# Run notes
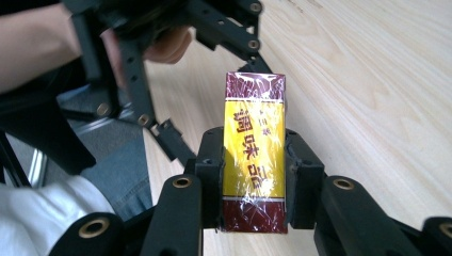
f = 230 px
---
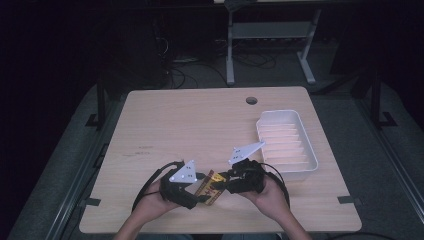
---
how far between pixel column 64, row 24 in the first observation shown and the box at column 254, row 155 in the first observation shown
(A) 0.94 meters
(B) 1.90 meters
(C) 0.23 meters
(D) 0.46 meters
(C)
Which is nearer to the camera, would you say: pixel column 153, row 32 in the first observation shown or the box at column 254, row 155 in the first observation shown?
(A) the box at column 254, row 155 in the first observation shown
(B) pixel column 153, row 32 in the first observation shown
(A)
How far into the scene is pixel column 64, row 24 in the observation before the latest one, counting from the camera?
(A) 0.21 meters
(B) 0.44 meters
(A)
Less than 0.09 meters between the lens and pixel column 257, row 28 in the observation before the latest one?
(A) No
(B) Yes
(A)
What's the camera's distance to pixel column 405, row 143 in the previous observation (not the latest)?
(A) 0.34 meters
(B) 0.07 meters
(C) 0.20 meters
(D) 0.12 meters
(C)
